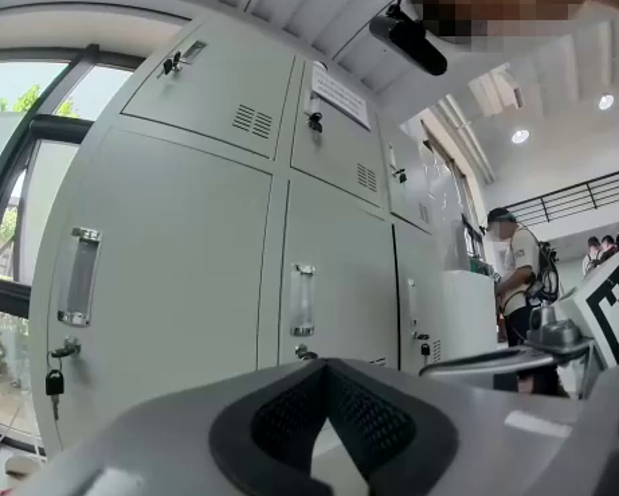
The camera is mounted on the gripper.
Which is farther from the spot the photo was taken from, the point at column 262, row 229 or the grey locker bank near column 173, row 257?
The point at column 262, row 229
How far away from the viewer does the point at column 380, row 101 sit? Measure in cm.
154.1 cm
Which of the point at column 424, row 394 and the point at column 238, row 166 is at the greater distance from the camera?
The point at column 238, row 166
